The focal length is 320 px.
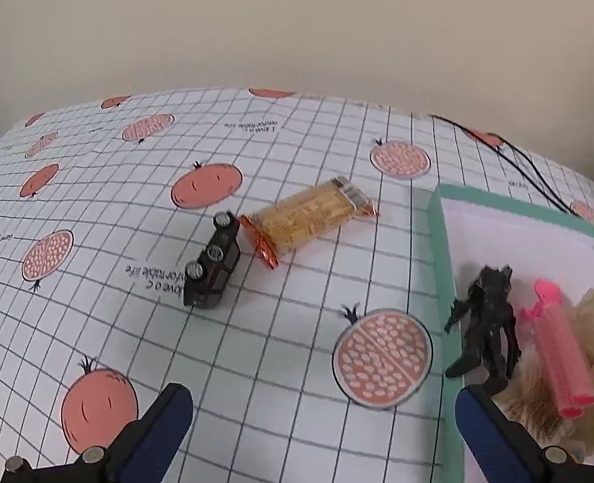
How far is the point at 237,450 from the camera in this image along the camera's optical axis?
153 mm

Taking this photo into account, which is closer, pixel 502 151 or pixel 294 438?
pixel 294 438

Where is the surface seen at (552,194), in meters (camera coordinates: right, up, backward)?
(0.306, 0.074, -0.299)

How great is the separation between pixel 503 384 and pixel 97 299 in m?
0.287

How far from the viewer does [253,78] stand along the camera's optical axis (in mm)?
465

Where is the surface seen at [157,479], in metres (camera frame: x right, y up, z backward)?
(-0.043, -0.066, -0.068)

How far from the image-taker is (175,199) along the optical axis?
287 mm

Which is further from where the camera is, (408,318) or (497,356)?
(408,318)

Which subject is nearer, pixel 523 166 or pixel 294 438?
pixel 294 438

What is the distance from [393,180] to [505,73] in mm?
269

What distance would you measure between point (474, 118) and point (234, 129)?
0.340 metres

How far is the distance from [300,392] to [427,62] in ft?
1.422

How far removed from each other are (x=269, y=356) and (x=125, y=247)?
16.2 cm

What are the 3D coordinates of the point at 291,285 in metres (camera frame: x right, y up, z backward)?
(-0.004, -0.031, -0.223)

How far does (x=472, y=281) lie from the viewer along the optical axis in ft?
0.721

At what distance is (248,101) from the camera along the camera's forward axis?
15.67 inches

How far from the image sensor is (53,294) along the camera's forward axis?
22.4 cm

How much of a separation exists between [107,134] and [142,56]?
7.66 inches

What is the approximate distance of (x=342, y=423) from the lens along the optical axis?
0.162 metres

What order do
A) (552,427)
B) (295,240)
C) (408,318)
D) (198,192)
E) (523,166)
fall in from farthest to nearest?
(523,166)
(198,192)
(295,240)
(408,318)
(552,427)

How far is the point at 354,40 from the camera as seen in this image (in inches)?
15.03

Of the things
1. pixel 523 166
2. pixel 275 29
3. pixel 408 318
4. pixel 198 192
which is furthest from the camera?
pixel 275 29

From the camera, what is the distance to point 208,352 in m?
0.192
